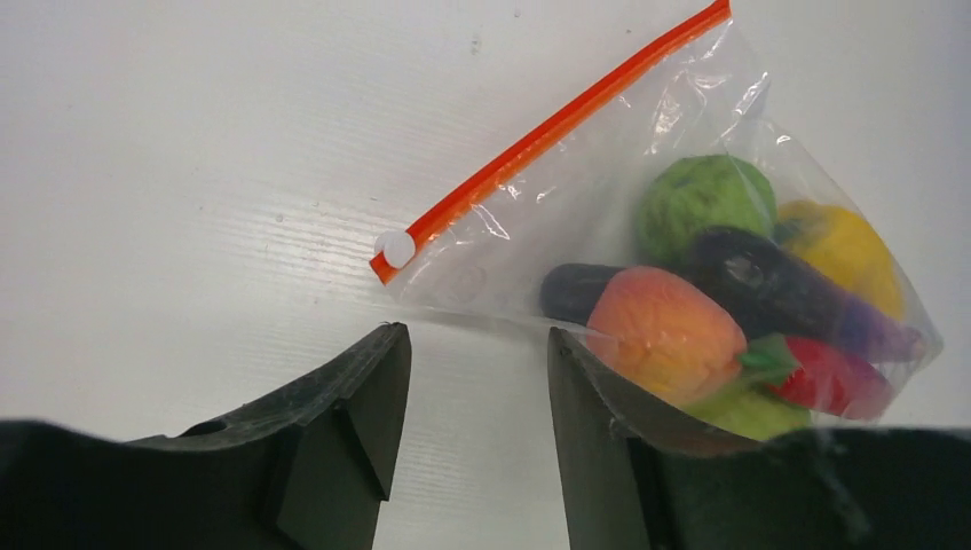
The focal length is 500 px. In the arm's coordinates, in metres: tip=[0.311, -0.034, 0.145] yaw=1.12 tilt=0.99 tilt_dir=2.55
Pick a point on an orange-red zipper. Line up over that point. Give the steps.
Orange-red zipper: at (507, 165)
Spot straight below the gripper: (436, 330)
Gap right in the picture ≈ 0.028 m
Gap up in the picture ≈ 0.079 m
Picture right, in the arm's axes = (cos(yaw), sin(yaw)) = (cos(1.12), sin(1.12)) = (0.436, 0.900)
Picture up, in the arm's axes = (-sin(yaw), cos(yaw)) = (-0.900, 0.436)
Move = gap right × picture right + gap up × picture up = 0.028 × (0.436, 0.900) + 0.079 × (-0.900, 0.436) = (-0.059, 0.060) m
New position = tip + move = (0.311, -0.034) + (-0.059, 0.060) = (0.252, 0.026) m
Length of the move = √((-0.059)² + 0.060²) = 0.084 m
Lined up to begin with (within 0.02 m)? 0.084 ≥ 0.02, so no
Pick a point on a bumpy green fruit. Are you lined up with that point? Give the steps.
Bumpy green fruit: at (709, 191)
Spot straight below the gripper: (436, 330)
Gap right in the picture ≈ 0.134 m
Gap up in the picture ≈ 0.072 m
Picture right, in the arm's axes = (cos(yaw), sin(yaw)) = (cos(1.12), sin(1.12)) = (0.436, 0.900)
Picture up, in the arm's axes = (-sin(yaw), cos(yaw)) = (-0.900, 0.436)
Move = gap right × picture right + gap up × picture up = 0.134 × (0.436, 0.900) + 0.072 × (-0.900, 0.436) = (-0.006, 0.152) m
New position = tip + move = (0.311, -0.034) + (-0.006, 0.152) = (0.305, 0.118) m
Length of the move = √((-0.006)² + 0.152²) = 0.152 m
Lined up (within 0.02 m)? 0.152 ≥ 0.02, so no
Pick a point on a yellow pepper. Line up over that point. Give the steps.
Yellow pepper: at (823, 234)
Spot straight below the gripper: (436, 330)
Gap right in the picture ≈ 0.196 m
Gap up in the picture ≈ 0.050 m
Picture right, in the arm's axes = (cos(yaw), sin(yaw)) = (cos(1.12), sin(1.12)) = (0.436, 0.900)
Picture up, in the arm's axes = (-sin(yaw), cos(yaw)) = (-0.900, 0.436)
Move = gap right × picture right + gap up × picture up = 0.196 × (0.436, 0.900) + 0.050 × (-0.900, 0.436) = (0.040, 0.198) m
New position = tip + move = (0.311, -0.034) + (0.040, 0.198) = (0.351, 0.164) m
Length of the move = √(0.040² + 0.198²) = 0.202 m
Lined up to begin with (within 0.02 m)? 0.202 ≥ 0.02, so no
